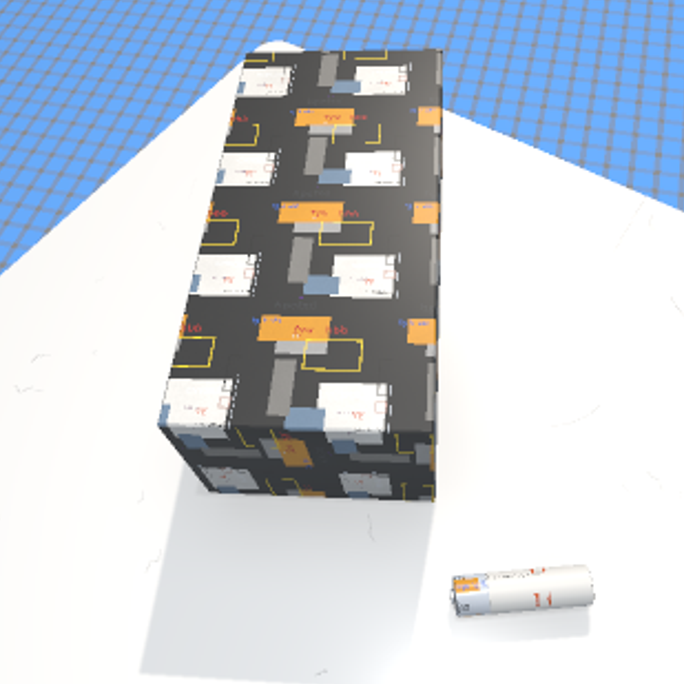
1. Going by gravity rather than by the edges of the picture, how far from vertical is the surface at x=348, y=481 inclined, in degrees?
0
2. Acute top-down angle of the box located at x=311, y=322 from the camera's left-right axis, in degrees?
85
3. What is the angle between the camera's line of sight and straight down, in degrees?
30
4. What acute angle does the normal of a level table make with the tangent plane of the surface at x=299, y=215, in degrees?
90
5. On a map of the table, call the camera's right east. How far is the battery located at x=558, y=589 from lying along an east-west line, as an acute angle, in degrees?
3
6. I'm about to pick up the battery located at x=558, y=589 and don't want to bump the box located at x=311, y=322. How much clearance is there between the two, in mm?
31
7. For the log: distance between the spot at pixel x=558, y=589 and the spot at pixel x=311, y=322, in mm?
132
